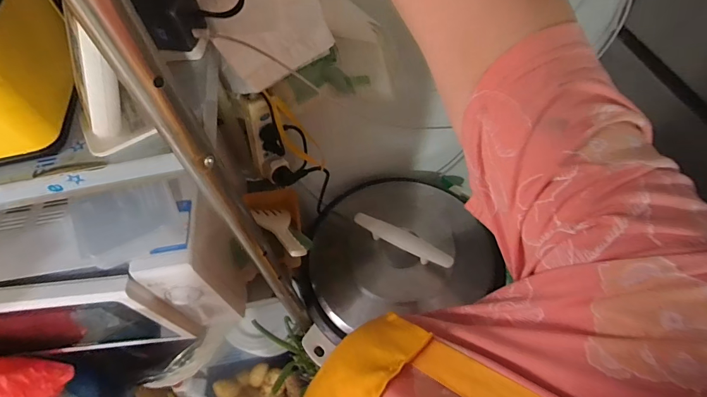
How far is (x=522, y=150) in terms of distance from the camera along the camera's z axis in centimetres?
20.8

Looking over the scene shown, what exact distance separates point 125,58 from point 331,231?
2.035 feet

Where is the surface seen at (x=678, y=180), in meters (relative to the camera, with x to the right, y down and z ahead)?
(0.165, -0.009, 0.185)

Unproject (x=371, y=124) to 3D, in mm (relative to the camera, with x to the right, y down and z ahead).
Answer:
(45, -186, 918)

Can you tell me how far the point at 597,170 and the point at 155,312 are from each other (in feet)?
1.940

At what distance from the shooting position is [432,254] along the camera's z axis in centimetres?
77.4

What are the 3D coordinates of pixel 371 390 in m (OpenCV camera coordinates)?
(0.013, 0.143, 0.270)

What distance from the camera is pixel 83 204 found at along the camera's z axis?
0.473 metres

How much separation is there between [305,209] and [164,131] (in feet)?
2.270

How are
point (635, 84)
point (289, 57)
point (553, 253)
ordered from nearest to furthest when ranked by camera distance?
1. point (553, 253)
2. point (289, 57)
3. point (635, 84)

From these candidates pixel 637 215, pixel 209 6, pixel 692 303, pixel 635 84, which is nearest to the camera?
pixel 692 303

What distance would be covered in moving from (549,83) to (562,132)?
30mm

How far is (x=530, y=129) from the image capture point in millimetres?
202

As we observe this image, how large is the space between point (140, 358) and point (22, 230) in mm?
528

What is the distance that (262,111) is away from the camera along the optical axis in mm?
638

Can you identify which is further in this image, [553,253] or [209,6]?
[209,6]

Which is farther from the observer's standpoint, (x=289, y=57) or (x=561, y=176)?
(x=289, y=57)

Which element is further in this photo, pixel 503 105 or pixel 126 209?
pixel 126 209

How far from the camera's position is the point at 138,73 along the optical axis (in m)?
0.288

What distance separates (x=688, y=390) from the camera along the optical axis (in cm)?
15.2

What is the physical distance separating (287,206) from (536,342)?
2.098ft

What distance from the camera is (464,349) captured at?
247mm

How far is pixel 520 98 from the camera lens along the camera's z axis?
208 millimetres
